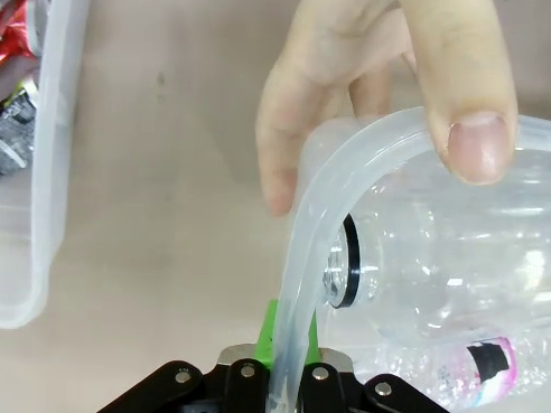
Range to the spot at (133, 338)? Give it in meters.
About 0.347 meters.
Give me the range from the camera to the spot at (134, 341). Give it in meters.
About 0.348 meters.
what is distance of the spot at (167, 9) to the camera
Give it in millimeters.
About 270 millimeters.
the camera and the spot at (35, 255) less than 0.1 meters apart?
No.
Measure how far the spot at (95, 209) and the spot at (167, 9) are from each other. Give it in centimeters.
About 16.8 centimeters.
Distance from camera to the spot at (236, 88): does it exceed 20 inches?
No.
